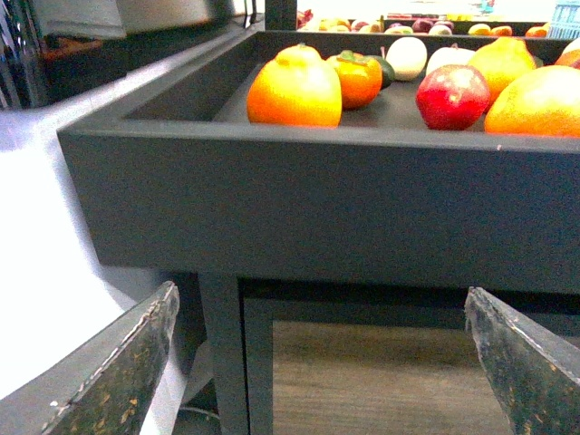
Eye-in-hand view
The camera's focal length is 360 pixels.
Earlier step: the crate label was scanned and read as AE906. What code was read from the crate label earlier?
AE906

I want to know how far pixel (154, 141) is from the camera.
17.8 cm

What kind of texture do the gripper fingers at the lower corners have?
Ridged, with parallel lines

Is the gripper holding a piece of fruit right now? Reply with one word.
No

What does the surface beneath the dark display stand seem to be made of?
Wood, or something wood-look

Relative to the camera, is pixel (575, 92) farther off than pixel (193, 176)?
Yep

